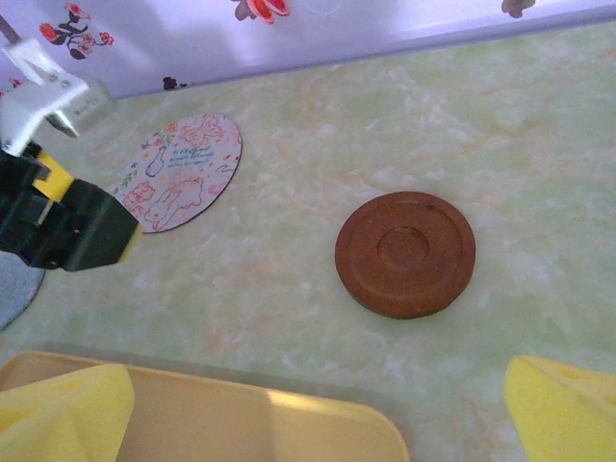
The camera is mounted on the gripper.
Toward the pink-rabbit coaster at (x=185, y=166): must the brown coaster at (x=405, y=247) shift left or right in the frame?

left

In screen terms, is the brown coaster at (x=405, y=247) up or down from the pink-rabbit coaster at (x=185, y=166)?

down

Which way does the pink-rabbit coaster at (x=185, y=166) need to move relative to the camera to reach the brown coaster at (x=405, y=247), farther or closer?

closer

